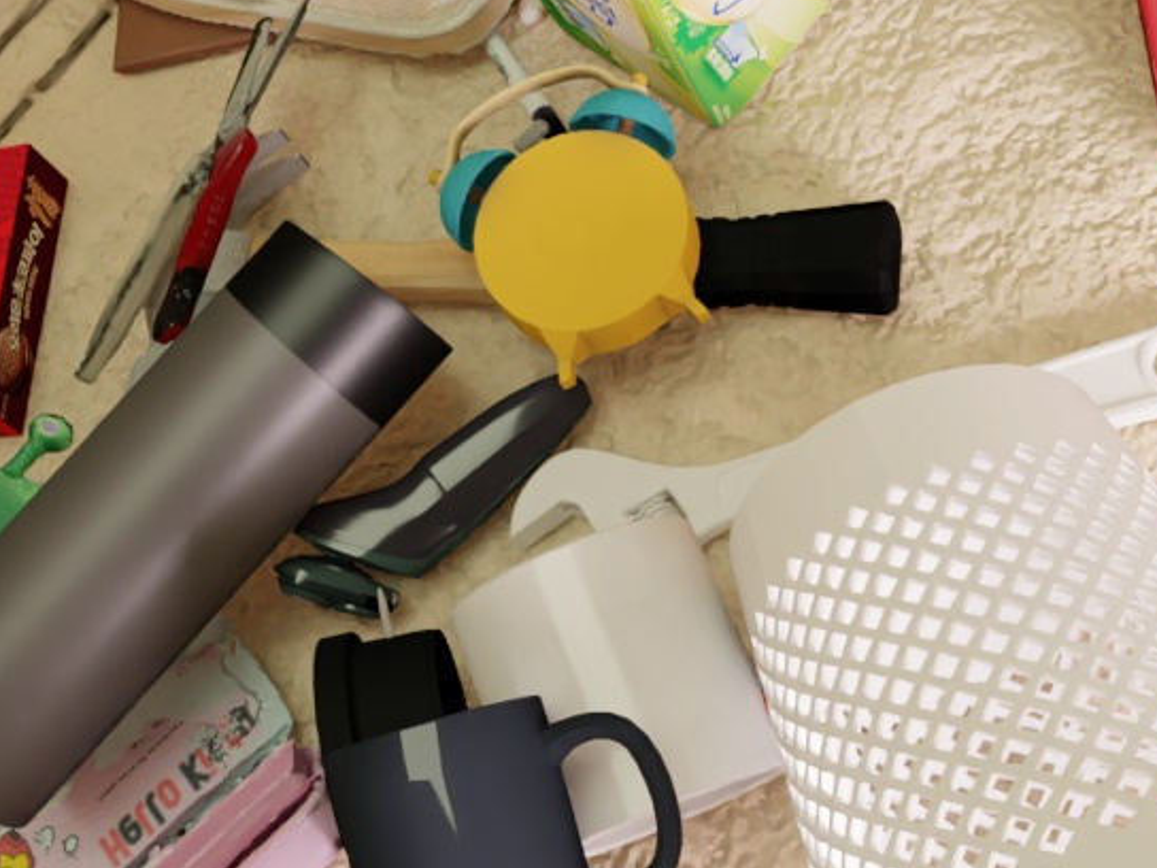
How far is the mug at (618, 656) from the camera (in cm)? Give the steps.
Edge pixels: (532, 557), (651, 835)
True span ≈ 10.5 cm
Span in the image = √((651 - 532)² + (835 - 557)²) = 302 px
Focal length ≈ 1950 px
Depth = focal length × true span / span in the image = 1950 × 10.5 / 302 = 67.8 cm
